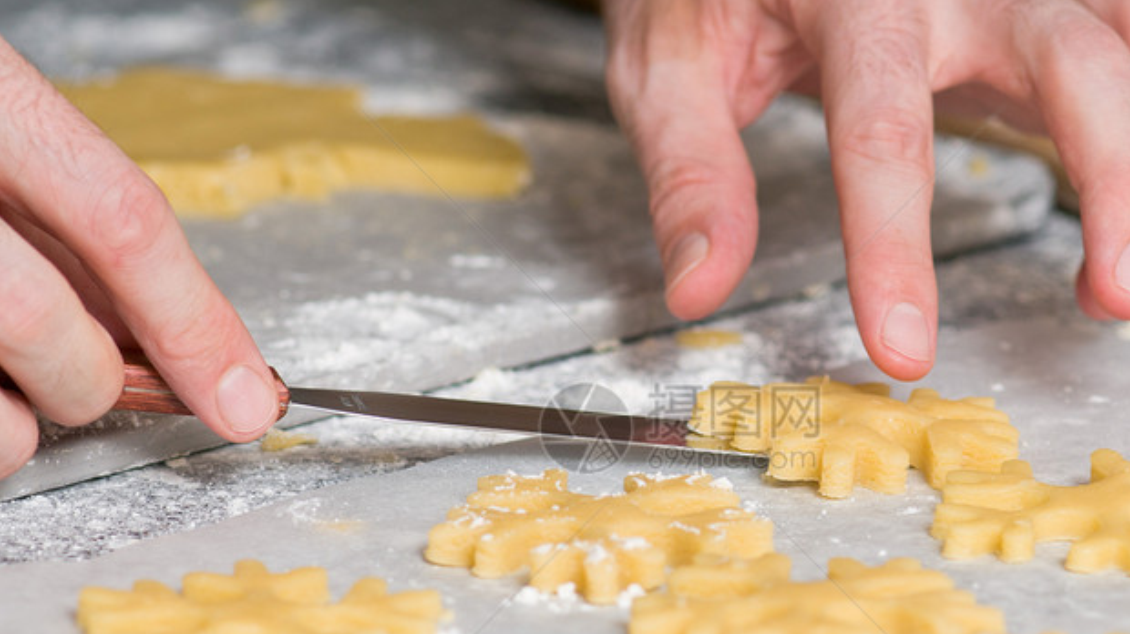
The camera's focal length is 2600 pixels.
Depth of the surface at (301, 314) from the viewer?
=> around 68.9 centimetres
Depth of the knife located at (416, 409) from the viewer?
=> around 59.9 centimetres
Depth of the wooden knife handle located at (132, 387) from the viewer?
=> around 58.5 centimetres
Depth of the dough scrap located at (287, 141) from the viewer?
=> around 80.6 centimetres
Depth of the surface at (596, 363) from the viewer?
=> around 68.8 centimetres
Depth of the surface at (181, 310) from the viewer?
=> around 57.1 centimetres
